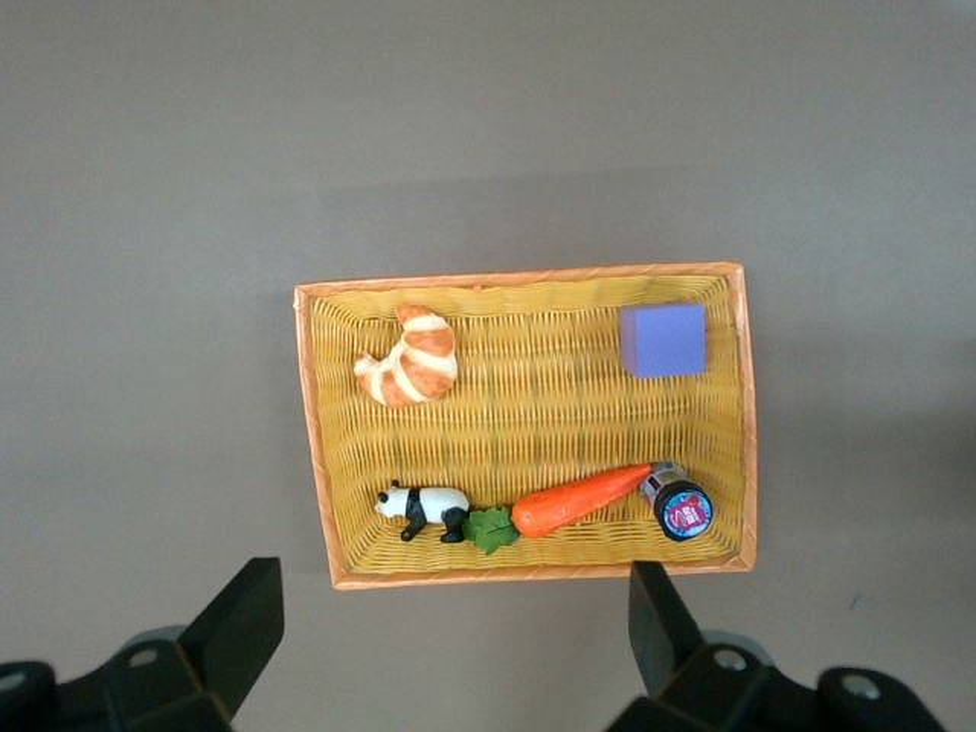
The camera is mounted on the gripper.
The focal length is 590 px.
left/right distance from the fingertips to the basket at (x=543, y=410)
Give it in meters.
Right by 0.060 m
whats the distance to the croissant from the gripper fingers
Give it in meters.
0.378 m
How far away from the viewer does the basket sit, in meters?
0.586 m
